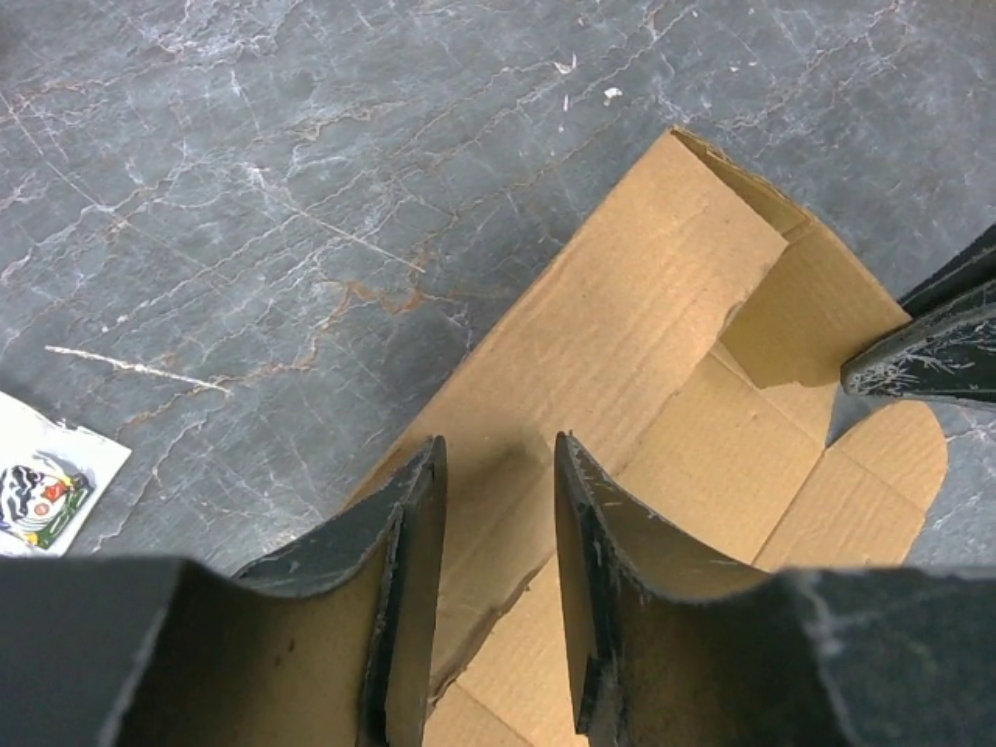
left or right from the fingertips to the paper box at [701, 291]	right
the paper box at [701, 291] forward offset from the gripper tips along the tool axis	4.6 cm
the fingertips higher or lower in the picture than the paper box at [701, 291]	lower
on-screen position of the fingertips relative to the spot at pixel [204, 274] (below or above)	below
